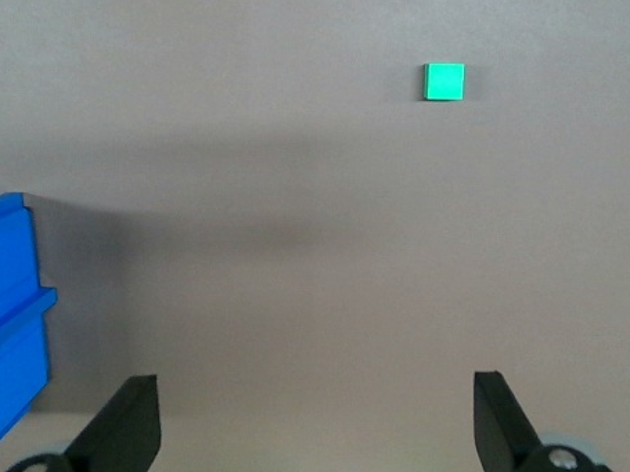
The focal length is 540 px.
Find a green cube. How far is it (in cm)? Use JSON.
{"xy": [446, 78], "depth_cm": 54.5}
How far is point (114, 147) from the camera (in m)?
0.59
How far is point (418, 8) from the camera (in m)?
0.55
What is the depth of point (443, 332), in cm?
63.2
